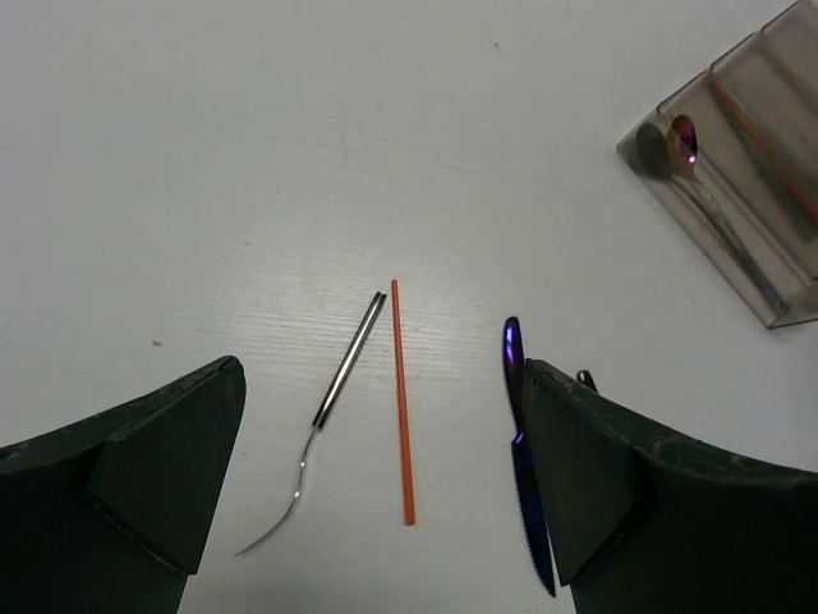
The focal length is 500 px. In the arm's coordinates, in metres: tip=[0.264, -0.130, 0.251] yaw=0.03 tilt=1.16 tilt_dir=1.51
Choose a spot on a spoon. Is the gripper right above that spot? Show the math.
Spoon: pixel (669, 154)
Where the gripper would land: (332, 416)
Error right in the image ~ 0.304 m
Error up in the image ~ 0.243 m
Image right, in the arm's axes = (cos(yaw), sin(yaw)) = (cos(0.03), sin(0.03)) = (1.000, 0.030)
Image up, in the arm's axes = (-sin(yaw), cos(yaw)) = (-0.030, 1.000)
Move = error right * image right + error up * image up = 0.304 * (1.000, 0.030) + 0.243 * (-0.030, 1.000) = (0.297, 0.252) m
Goal = tip + move = (0.264, -0.130) + (0.297, 0.252) = (0.561, 0.122) m
Distance to move = sqrt(0.297**2 + 0.252**2) = 0.390 m
Lined up (within 0.02 m)? 0.390 >= 0.02, so no
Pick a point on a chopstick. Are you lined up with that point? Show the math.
Chopstick: pixel (396, 299)
Where the gripper would land: (332, 416)
Error right in the image ~ 0.049 m
Error up in the image ~ 0.093 m
Image right, in the arm's axes = (cos(yaw), sin(yaw)) = (cos(0.03), sin(0.03)) = (1.000, 0.030)
Image up, in the arm's axes = (-sin(yaw), cos(yaw)) = (-0.030, 1.000)
Move = error right * image right + error up * image up = 0.049 * (1.000, 0.030) + 0.093 * (-0.030, 1.000) = (0.046, 0.094) m
Goal = tip + move = (0.264, -0.130) + (0.046, 0.094) = (0.310, -0.036) m
Distance to move = sqrt(0.046**2 + 0.094**2) = 0.105 m
Lined up (within 0.02 m)? 0.105 >= 0.02, so no
